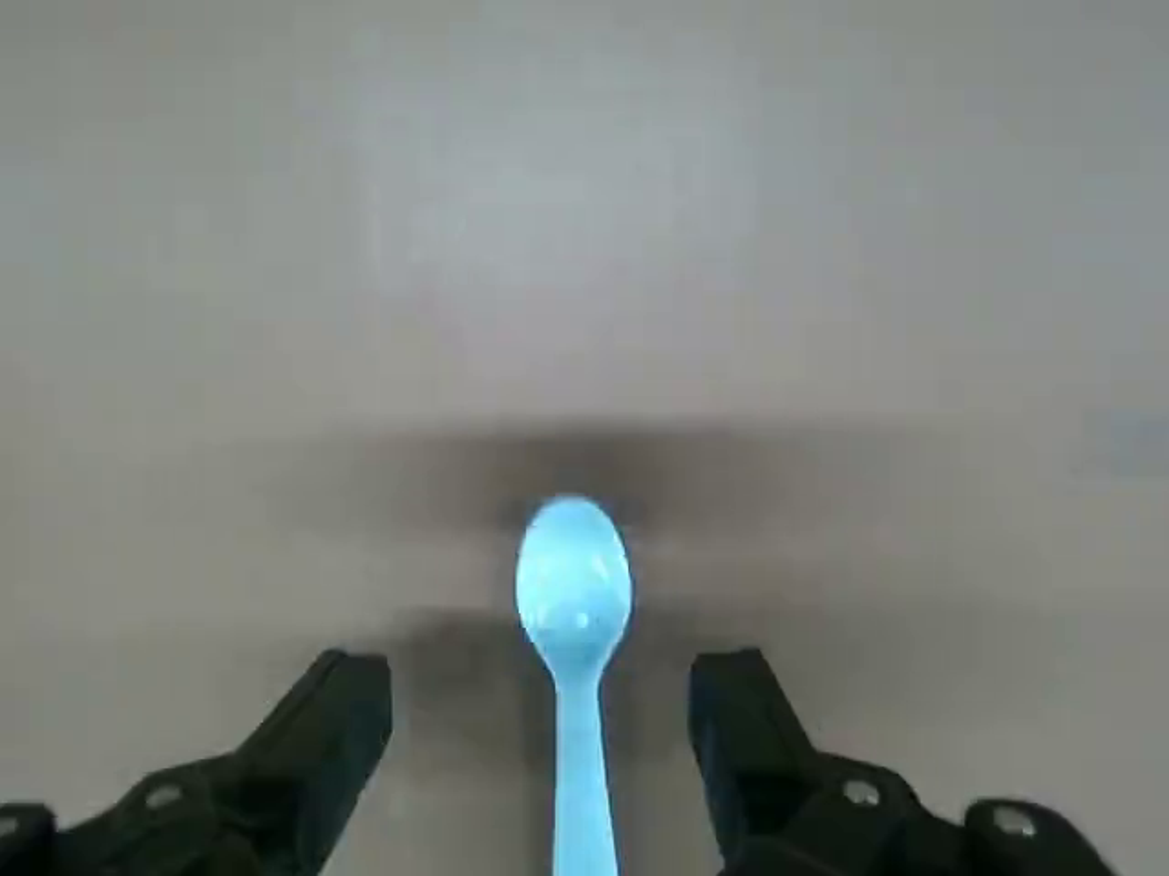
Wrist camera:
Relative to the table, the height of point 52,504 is 0 millimeters.
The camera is 201 millimeters above the table.
